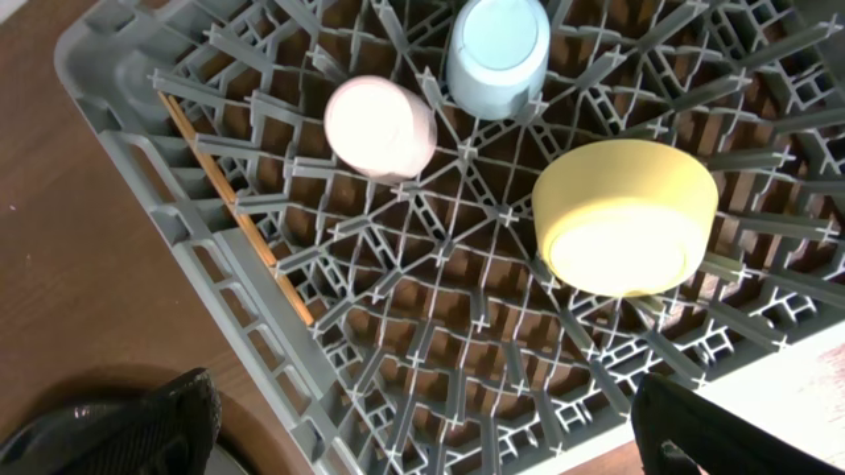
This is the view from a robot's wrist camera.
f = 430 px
How far ahead along the tool axis is the yellow bowl seen at <626, 193> from the TCP (mm)?
Around 163 mm
The yellow bowl seen at <626, 193>, relative to the gripper: left side or right side?
Right
